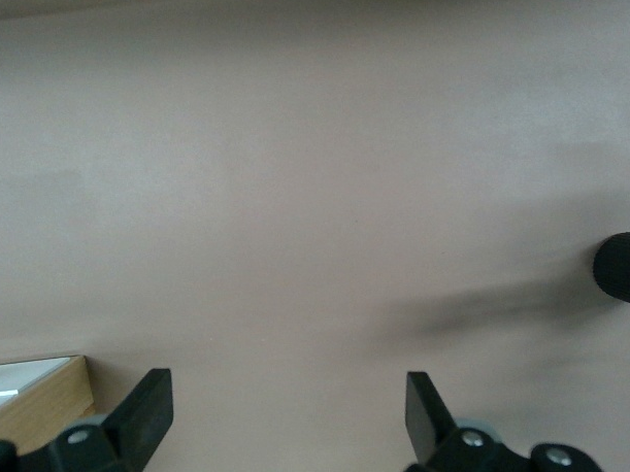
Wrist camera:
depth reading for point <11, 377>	528 mm
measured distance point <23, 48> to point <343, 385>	649 mm
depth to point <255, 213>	558 mm
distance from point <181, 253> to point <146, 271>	59 mm
